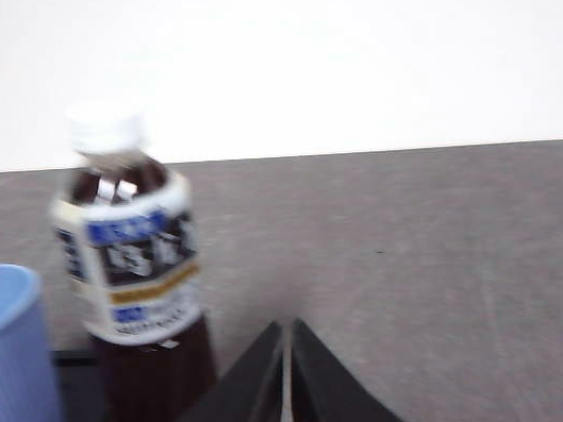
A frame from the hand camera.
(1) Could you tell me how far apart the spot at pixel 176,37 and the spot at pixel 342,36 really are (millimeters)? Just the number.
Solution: 225
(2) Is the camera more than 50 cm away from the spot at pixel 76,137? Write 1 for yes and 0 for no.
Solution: 0
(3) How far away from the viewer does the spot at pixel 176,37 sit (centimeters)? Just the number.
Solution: 65.9
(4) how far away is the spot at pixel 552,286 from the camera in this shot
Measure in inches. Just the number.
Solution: 16.1
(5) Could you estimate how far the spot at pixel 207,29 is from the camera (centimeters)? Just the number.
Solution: 65.4
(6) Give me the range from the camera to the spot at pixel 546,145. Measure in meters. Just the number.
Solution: 0.706
